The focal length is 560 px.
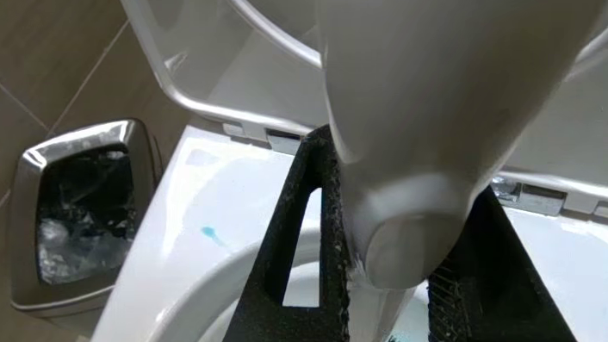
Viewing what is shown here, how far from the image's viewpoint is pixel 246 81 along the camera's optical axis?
408 millimetres

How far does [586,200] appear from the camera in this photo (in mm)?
374

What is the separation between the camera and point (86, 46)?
763 mm

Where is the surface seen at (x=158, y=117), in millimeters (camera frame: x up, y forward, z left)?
(88, 928, 240)

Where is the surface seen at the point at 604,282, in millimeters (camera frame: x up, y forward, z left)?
(-77, 372, -207)

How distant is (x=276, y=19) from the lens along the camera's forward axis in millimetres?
344

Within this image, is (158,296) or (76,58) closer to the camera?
(158,296)

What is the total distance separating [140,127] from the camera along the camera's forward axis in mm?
682

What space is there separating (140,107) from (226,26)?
558 millimetres

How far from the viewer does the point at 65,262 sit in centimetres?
64.6

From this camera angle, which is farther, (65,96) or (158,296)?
(65,96)

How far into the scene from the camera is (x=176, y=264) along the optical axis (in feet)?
1.461

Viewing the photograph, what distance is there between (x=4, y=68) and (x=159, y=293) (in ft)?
1.289

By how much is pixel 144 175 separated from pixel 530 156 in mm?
443

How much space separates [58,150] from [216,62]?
385 millimetres

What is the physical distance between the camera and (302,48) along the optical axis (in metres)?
0.348

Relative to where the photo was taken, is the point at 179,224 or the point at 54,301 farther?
the point at 54,301
